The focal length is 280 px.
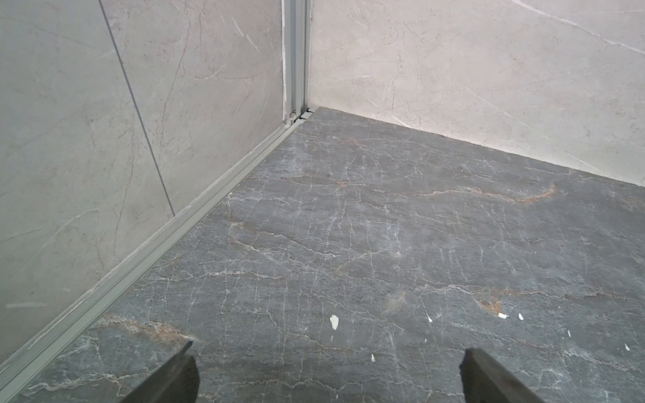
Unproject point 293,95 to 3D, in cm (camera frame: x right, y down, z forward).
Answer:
(-5.0, -16.9, 49.0)

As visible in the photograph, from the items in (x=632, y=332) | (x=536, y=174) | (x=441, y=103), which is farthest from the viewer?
(x=441, y=103)

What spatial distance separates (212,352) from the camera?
0.182 metres

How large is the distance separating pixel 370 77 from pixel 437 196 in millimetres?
228

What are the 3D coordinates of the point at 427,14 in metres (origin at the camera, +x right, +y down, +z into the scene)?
(0.141, -0.235, 0.382)

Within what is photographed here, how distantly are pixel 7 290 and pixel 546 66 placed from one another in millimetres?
583

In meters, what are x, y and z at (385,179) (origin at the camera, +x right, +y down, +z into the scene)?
(0.075, -0.025, 0.336)

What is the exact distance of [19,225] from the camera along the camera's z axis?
0.203 m

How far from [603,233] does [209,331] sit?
15.19 inches

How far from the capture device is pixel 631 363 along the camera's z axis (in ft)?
0.618

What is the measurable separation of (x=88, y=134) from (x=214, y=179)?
161 mm

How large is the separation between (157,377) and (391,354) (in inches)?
5.96

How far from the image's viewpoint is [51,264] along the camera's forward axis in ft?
0.748

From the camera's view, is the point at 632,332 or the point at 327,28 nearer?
the point at 632,332

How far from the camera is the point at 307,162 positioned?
0.354 metres

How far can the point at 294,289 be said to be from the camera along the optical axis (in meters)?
0.219

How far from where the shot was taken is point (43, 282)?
226 millimetres

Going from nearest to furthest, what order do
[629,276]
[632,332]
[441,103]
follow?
[632,332], [629,276], [441,103]

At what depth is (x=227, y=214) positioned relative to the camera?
27.7 cm

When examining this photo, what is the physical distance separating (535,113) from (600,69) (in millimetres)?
75

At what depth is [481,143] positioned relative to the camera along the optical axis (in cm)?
43.1

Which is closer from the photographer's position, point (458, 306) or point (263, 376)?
point (263, 376)

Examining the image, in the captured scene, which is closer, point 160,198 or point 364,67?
point 160,198
